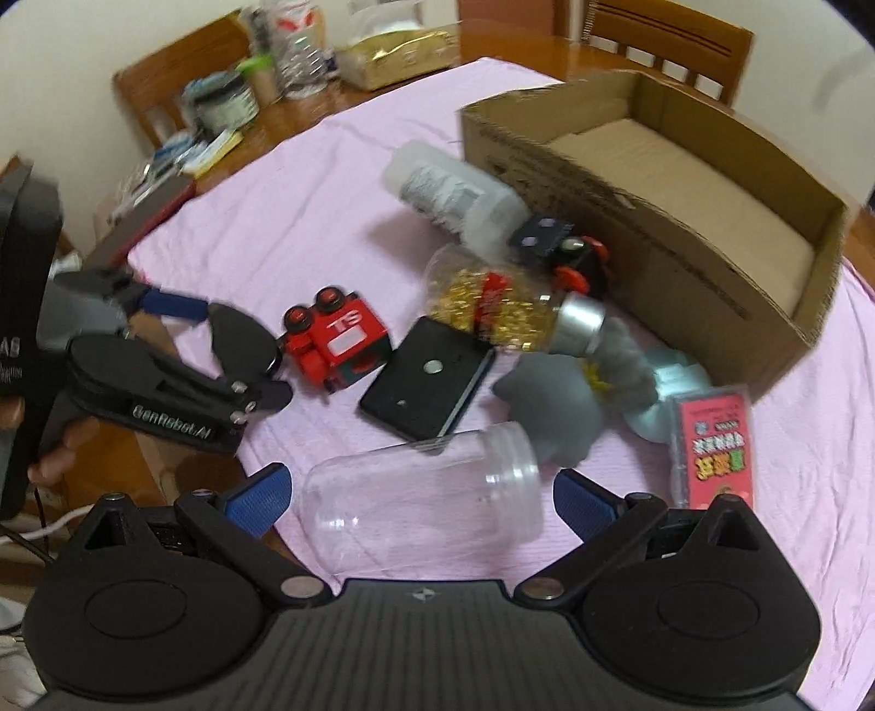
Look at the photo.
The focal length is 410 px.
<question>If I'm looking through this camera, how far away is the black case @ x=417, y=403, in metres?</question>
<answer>About 0.204 m</answer>
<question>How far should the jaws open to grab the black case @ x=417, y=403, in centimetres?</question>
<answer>About 4.9 cm</answer>
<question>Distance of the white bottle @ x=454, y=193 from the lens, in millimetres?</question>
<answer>About 210 mm</answer>
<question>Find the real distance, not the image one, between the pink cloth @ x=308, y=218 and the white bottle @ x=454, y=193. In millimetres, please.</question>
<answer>About 143 mm</answer>
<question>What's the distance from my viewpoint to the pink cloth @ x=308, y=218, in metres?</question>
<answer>About 0.299 m</answer>
